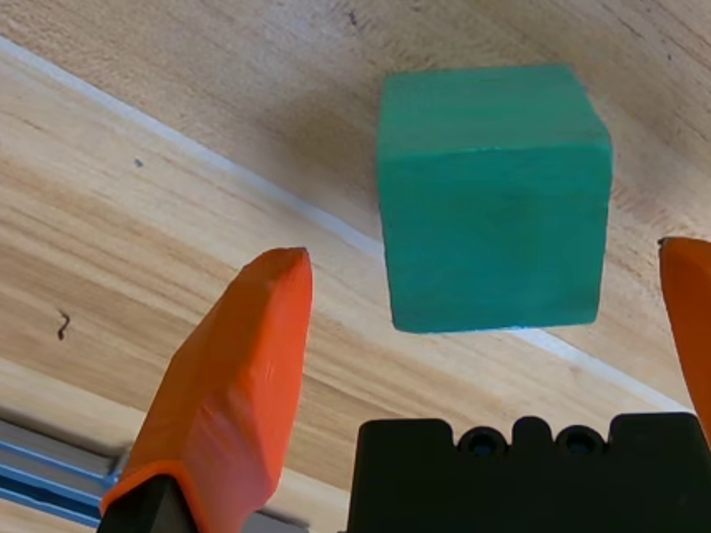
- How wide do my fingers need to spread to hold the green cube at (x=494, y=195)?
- 40 mm
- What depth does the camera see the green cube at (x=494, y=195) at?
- 112 mm
